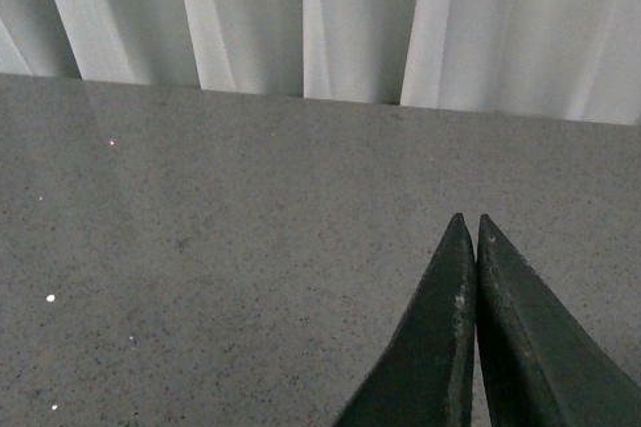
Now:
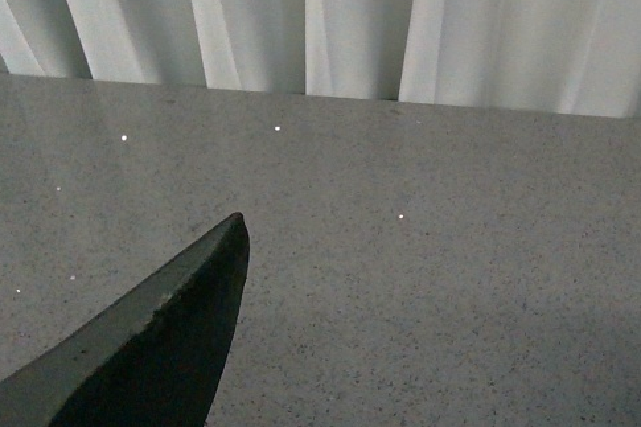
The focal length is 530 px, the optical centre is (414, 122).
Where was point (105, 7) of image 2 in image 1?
[93, 5]
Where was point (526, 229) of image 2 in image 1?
[534, 247]
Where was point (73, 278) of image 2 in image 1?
[52, 298]
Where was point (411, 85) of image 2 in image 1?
[414, 88]
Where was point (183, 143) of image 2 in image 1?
[173, 149]
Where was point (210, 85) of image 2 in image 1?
[204, 86]
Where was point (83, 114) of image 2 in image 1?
[71, 116]
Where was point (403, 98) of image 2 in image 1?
[405, 102]
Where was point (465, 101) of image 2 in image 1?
[470, 105]
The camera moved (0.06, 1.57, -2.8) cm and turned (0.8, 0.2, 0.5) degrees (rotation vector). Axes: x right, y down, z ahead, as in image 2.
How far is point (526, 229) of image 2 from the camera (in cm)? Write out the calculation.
Match in image 1: (534, 247)
Lens distortion: small
With the camera's turn undone = (534, 247) rotated by (-0.8, -0.2, -0.5) degrees = (534, 254)
Shift in y = 254 - 229 = 25 px
Pixels from centre = 254 - 122 = 132 px
Depth = (focal length * move down - pixels from centre * move ahead) / shift = (530 * 1.57 - 132 * (-2.8)) / 25 = (832.1 - (-369.6)) / 25 = 1201.7 / 25 = 48.1 cm
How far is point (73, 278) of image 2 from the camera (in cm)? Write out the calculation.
Match in image 1: (52, 298)
Lens distortion: small
With the camera's turn undone = (52, 298) rotated by (-0.8, -0.2, -0.5) degrees = (49, 310)
Shift in y = 310 - 278 = 32 px
Pixels from centre = 310 - 122 = 188 px
Depth = (focal length * move down - pixels from centre * move ahead) / shift = (530 * 1.57 - 188 * (-2.8)) / 32 = (832.1 - (-526.4)) / 32 = 1358.5 / 32 = 42.5 cm
